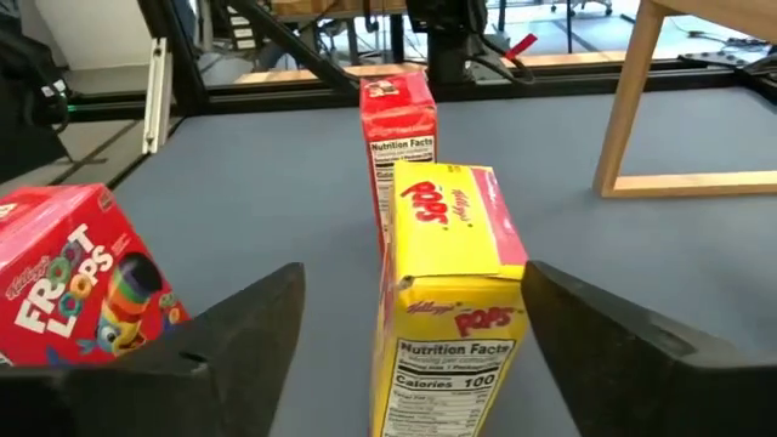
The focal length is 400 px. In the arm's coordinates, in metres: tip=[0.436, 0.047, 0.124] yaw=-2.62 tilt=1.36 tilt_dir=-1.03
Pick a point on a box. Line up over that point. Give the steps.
Box: at (452, 315)
Spot straight below the gripper: (424, 283)
Offset right in the image ≈ 0.007 m
Offset up in the image ≈ -0.004 m
Image right, in the arm's axes = (cos(yaw), sin(yaw)) = (cos(-2.62), sin(-2.62)) = (-0.867, -0.498)
Image up, in the arm's axes = (-sin(yaw), cos(yaw)) = (0.498, -0.867)
Move = offset right × image right + offset up × image up = 0.007 × (-0.867, -0.498) + (-0.004) × (0.498, -0.867) = (-0.008, 0.000) m
New position = tip + move = (0.436, 0.047) + (-0.008, 0.000) = (0.428, 0.047) m
Length of the move = √((-0.008)² + 0.000²) = 0.008 m
Lined up to begin with (within 0.02 m)? 0.008 < 0.02, so yes
